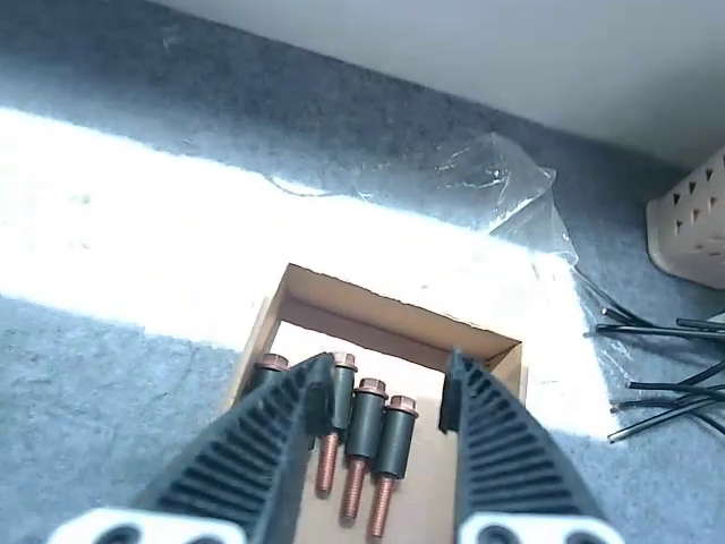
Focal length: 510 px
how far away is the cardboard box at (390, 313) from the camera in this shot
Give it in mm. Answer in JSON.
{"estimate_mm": 307}
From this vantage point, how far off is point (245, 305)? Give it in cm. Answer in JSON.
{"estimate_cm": 32}
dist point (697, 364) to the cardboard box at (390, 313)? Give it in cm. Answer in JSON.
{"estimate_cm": 25}
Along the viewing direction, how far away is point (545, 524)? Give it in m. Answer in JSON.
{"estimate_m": 0.07}
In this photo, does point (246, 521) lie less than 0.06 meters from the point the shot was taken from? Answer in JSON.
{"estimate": false}
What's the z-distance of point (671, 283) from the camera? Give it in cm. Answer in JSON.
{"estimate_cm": 41}
